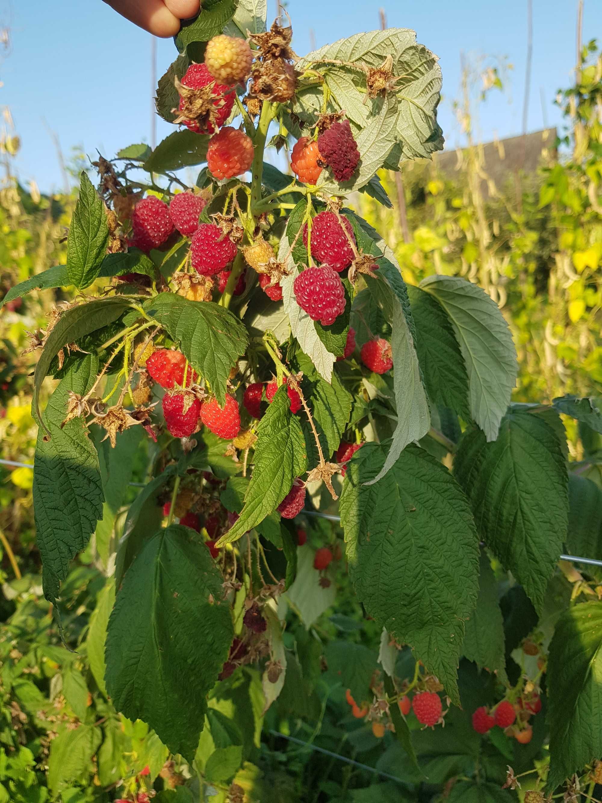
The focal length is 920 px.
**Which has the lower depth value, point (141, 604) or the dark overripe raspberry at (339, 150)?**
dark overripe raspberry at (339, 150)

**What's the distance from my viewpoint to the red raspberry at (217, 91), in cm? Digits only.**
31.2

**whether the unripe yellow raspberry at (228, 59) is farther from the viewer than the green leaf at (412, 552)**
no

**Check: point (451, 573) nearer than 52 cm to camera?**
yes

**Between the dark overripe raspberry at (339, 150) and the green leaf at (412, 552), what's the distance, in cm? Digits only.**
15.5

